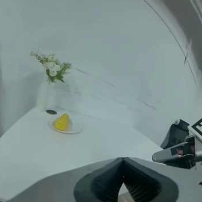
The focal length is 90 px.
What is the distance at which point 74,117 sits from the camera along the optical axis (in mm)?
612

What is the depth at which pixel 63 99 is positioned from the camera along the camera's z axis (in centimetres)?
66.9

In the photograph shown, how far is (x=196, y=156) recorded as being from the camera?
3.30 inches

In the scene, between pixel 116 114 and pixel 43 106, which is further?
pixel 116 114

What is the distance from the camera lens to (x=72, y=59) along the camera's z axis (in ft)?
2.10

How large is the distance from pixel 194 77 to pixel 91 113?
2248 mm

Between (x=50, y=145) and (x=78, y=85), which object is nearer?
(x=50, y=145)

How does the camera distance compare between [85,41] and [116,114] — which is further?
[116,114]

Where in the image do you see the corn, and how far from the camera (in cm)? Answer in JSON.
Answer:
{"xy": [61, 122], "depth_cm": 38.1}

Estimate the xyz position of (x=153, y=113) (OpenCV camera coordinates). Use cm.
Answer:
(69.2, 14.4, 99.7)

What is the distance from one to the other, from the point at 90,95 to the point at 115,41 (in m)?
0.53

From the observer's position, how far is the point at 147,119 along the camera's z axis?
980mm

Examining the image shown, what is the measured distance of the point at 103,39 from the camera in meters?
0.68

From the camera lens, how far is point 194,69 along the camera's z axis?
1170 mm

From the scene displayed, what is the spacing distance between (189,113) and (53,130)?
8.651ft

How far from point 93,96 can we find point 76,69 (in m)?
0.25

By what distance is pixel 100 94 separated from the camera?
2.459 ft

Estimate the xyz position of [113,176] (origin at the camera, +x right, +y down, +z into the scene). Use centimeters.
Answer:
(1.0, 7.9, 6.9)
